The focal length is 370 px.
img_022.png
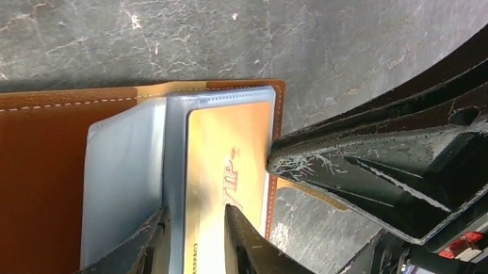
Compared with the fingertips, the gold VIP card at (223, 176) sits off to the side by 12 mm right.
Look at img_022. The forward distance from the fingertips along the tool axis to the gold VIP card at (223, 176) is 18 mm.
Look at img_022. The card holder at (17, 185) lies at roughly 109 mm from the camera.
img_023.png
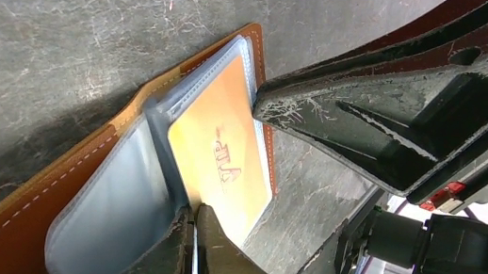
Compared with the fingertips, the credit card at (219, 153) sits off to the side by 10 mm right.
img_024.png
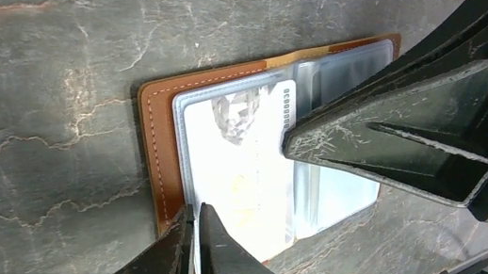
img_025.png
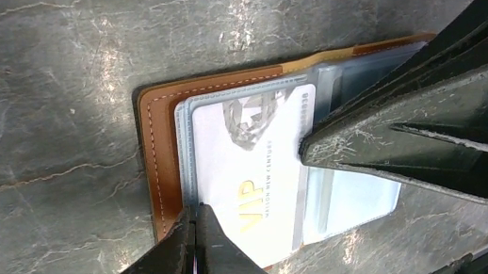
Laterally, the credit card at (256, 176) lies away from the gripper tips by 26 mm right.
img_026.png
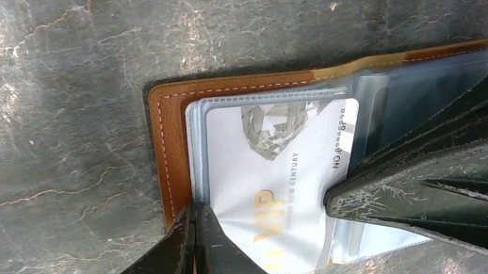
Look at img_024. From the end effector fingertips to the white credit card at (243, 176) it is 30 mm.
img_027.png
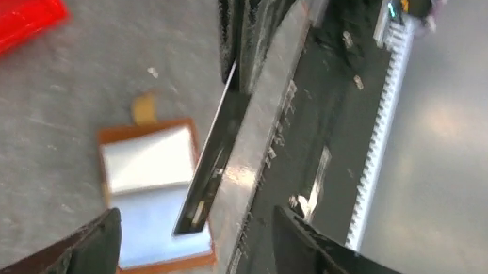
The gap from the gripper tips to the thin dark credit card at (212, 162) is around 23 mm.
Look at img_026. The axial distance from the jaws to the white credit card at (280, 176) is 10 mm.
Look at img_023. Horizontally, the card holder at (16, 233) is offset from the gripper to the left.
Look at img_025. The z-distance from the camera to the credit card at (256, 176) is 158 mm.
